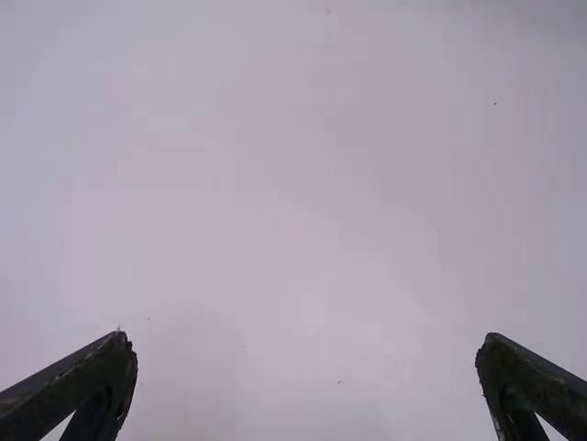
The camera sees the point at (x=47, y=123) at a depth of 277 millimetres.
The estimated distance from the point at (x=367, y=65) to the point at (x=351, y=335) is 221 millimetres.
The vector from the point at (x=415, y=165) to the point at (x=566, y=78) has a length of 161 millimetres.
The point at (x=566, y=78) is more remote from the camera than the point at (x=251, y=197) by 48 millimetres.
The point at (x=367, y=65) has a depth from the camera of 299 millimetres.
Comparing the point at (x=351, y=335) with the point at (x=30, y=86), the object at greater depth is the point at (x=30, y=86).
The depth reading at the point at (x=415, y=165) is 250 millimetres.
